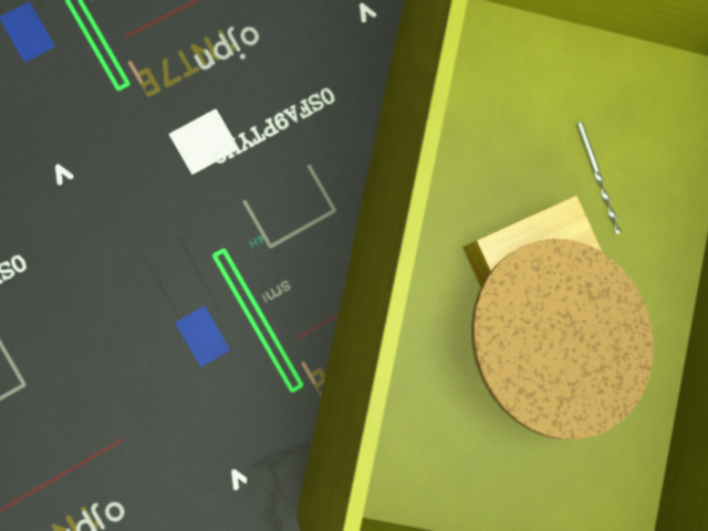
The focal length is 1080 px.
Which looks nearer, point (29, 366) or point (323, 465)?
point (323, 465)

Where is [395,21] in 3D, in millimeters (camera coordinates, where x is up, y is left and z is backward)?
(135, -23, -596)

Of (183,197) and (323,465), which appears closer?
(323,465)

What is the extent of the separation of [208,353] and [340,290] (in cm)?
7.7

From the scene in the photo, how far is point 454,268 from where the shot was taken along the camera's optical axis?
586 mm

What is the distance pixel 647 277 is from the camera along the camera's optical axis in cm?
59.6

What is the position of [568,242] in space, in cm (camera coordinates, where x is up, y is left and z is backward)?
(1.2, -10.9, -54.5)

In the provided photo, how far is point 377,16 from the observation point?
0.595 m

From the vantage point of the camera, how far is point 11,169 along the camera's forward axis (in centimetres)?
57.2

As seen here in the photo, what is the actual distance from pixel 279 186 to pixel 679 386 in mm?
247

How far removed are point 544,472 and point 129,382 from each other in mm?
227

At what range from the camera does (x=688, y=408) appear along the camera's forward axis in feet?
1.892

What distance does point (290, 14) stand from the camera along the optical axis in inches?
23.26

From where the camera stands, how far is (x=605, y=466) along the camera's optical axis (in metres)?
0.588

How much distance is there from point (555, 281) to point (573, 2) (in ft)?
0.500

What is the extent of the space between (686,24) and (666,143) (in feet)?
0.225

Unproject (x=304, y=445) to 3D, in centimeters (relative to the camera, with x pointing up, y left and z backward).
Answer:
(-9.6, 2.6, -57.6)

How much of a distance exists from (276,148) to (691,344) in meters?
0.253

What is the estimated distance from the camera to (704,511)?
1.746ft

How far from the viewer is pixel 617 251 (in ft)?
1.954
